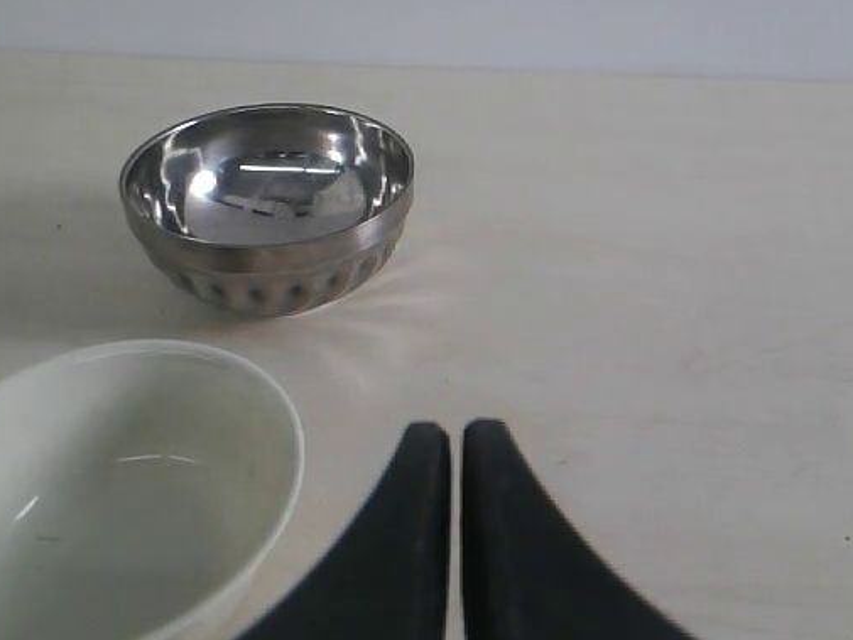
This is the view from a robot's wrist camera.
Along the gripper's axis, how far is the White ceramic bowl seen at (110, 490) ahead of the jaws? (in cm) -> 16.3 cm
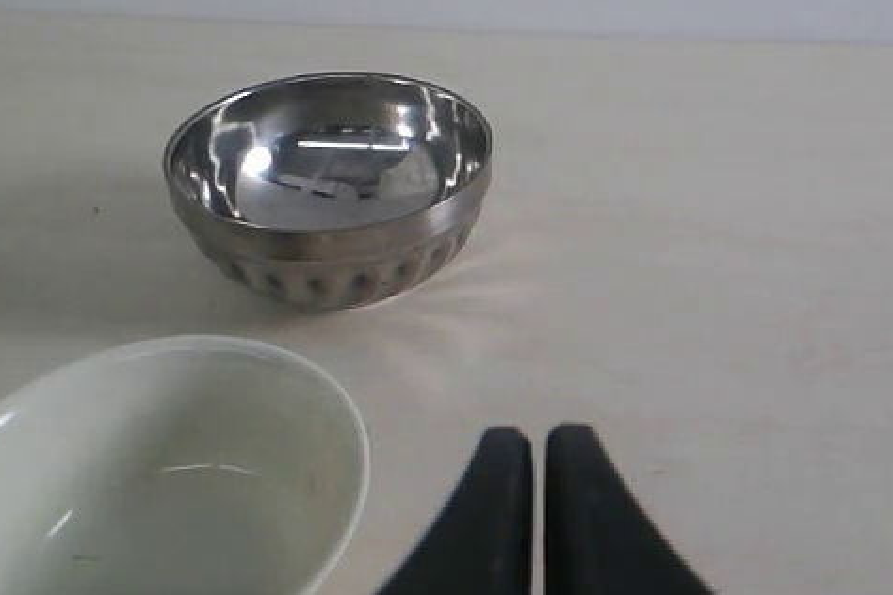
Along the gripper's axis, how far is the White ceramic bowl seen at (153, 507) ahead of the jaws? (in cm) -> 16.2 cm
